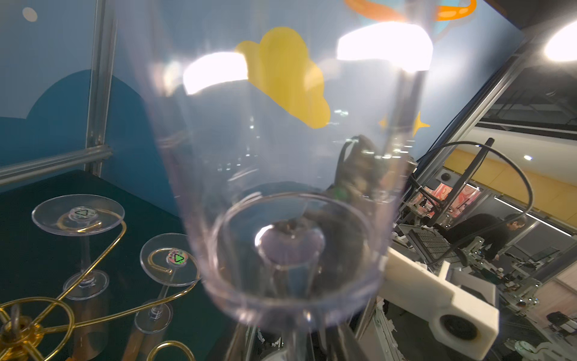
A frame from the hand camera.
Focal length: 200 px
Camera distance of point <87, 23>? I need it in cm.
53.4 cm.
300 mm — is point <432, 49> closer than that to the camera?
No.
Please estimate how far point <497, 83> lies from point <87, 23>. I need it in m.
1.112 m.
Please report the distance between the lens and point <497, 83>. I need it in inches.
22.1 in.
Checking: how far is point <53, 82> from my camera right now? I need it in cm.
52.0 cm.
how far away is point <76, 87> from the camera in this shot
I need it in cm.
57.7 cm.
